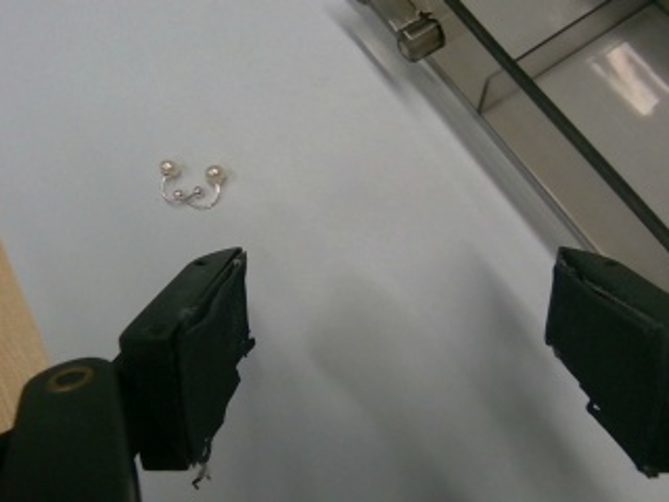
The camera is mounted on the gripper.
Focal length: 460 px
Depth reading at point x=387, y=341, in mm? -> 123
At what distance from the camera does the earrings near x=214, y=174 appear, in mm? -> 142
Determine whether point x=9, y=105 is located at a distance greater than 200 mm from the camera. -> Nope.
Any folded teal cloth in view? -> Nope.
